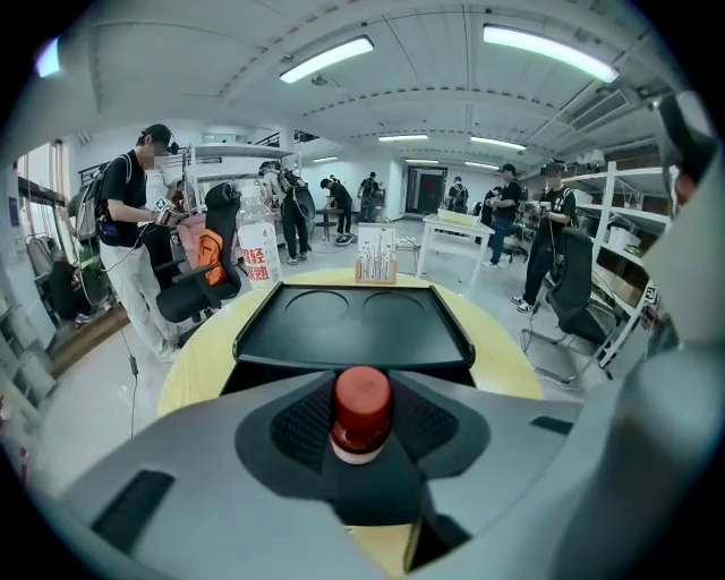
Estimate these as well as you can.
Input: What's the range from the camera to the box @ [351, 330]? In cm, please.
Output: Approximately 19 cm.
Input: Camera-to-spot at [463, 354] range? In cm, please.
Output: Approximately 16 cm.
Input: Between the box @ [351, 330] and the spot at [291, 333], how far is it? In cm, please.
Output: Approximately 7 cm.
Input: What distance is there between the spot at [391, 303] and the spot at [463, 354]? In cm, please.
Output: Approximately 11 cm.
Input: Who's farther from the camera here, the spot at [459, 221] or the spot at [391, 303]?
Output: The spot at [459, 221].
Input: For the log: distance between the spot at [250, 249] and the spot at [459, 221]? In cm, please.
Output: Approximately 158 cm.
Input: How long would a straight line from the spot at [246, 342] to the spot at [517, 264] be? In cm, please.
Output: Approximately 431 cm.
